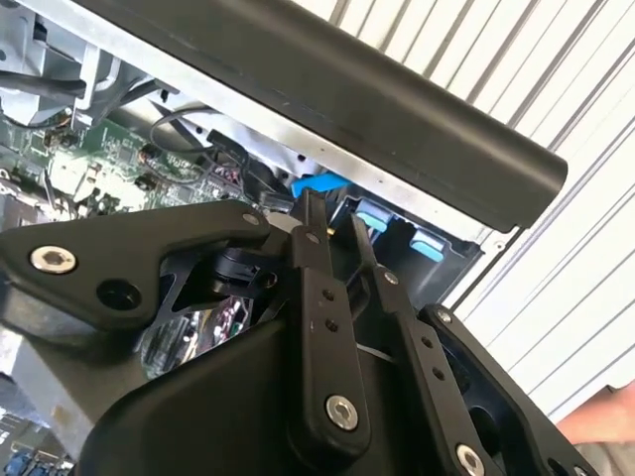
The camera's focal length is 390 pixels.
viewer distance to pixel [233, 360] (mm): 74
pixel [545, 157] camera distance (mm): 164
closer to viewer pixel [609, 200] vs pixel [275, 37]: pixel [275, 37]
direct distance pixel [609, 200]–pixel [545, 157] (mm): 207
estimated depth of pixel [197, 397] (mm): 64
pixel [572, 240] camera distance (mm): 334
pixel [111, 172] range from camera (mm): 349
